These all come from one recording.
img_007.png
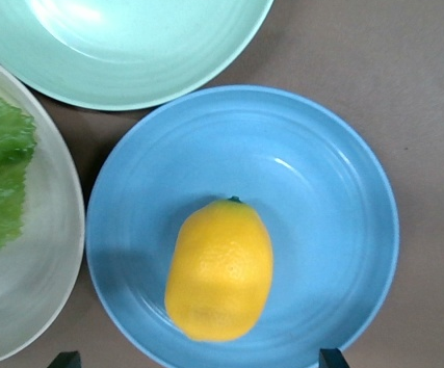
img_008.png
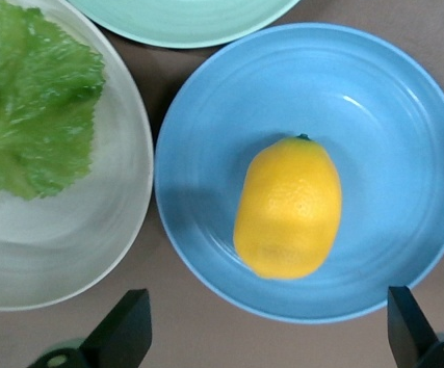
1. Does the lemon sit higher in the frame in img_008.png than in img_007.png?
Yes.
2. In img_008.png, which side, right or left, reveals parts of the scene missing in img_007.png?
Left.
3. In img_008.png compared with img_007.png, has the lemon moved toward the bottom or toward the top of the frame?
Toward the top.
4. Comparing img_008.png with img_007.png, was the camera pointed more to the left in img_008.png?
Yes.
